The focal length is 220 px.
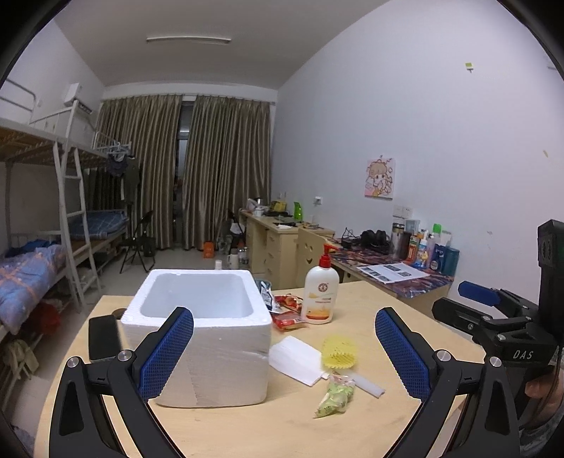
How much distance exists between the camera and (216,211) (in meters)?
3.55

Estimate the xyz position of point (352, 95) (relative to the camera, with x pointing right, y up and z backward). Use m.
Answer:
(0.663, 1.283, -1.721)

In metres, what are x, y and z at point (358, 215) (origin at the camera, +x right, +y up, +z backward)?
(0.634, 0.116, -1.729)

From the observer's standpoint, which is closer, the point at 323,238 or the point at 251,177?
the point at 323,238

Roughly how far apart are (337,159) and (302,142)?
877 millimetres

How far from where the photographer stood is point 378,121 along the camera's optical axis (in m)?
1.46

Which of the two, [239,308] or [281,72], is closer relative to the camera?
[239,308]

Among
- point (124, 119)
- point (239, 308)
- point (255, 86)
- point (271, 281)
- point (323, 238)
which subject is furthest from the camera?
point (255, 86)

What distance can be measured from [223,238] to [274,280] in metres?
1.65

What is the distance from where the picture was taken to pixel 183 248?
138.28 inches

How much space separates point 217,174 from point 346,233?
2.60 m

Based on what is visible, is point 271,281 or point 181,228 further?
point 181,228

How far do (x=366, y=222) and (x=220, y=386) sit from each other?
162.2 cm

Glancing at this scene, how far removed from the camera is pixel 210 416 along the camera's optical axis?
20.7cm

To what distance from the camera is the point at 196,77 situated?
9.656 ft

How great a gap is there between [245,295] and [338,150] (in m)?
1.99

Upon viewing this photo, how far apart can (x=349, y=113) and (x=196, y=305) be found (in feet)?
6.73

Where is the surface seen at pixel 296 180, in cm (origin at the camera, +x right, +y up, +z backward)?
(19.6, 64.7, -284.8)

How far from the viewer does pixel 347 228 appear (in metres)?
1.85

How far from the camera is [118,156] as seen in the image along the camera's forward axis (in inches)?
82.57

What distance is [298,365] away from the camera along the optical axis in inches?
13.19

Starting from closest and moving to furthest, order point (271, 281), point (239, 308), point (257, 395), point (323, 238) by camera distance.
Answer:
point (257, 395), point (239, 308), point (323, 238), point (271, 281)

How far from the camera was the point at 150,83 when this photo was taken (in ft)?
8.90
